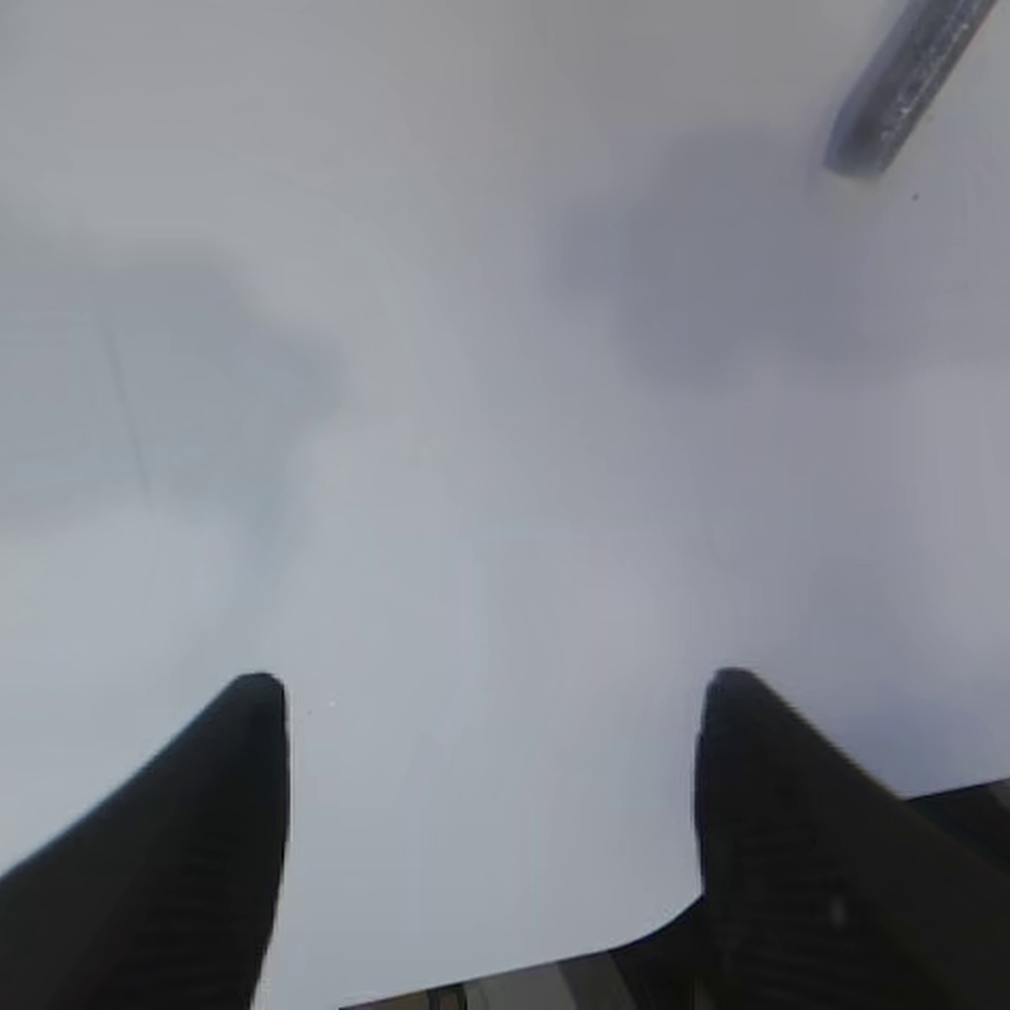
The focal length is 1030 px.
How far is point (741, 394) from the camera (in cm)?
28.3
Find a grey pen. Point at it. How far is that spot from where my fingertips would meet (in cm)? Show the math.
Where the fingertips would meet: at (493, 743), depth ≈ 12.0 cm
Grey pen: at (905, 85), depth ≈ 27.6 cm
Forward = object depth − fingertip depth = 27.6 − 12.0 = 15.6 cm
Right of the fingertips ≈ 11.2 cm
Down from the fingertips ≈ -13.3 cm
Straight-line distance = √(forward² + right² + down²) = √(15.6² + 11.2² + (-13.3)²) = 23.4 cm
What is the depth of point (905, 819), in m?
0.086
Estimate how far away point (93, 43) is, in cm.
25.9
